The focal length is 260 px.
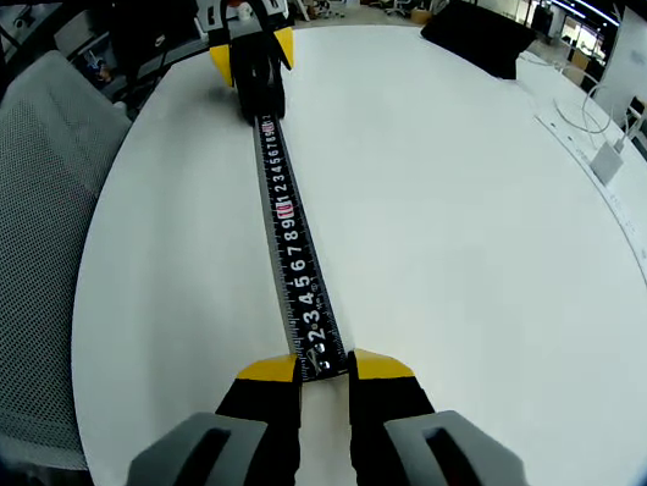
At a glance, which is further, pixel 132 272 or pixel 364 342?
pixel 132 272

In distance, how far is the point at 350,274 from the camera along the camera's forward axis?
0.150m

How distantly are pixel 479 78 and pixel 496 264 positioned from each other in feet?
1.118

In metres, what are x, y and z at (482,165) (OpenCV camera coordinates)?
(0.142, -0.067, 0.193)

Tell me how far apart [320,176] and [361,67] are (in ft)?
0.746

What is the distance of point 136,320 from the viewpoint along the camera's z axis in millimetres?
137

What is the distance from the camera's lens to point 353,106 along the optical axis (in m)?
0.240

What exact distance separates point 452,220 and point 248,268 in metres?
0.140

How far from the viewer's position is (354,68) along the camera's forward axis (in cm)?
29.5

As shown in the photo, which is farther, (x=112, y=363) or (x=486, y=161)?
(x=486, y=161)

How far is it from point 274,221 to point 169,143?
0.596 ft

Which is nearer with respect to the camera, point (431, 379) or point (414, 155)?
point (431, 379)

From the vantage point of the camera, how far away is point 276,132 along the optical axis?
20.6 centimetres

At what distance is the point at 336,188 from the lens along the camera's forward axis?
0.183 m

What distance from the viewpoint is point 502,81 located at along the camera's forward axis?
12.02 inches

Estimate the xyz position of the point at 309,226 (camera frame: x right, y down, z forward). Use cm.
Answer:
(-0.9, -1.1, 16.8)

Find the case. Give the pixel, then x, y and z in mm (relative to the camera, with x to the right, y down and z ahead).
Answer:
(259, 87), at (-57, -138, 196)

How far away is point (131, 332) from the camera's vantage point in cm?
13.2
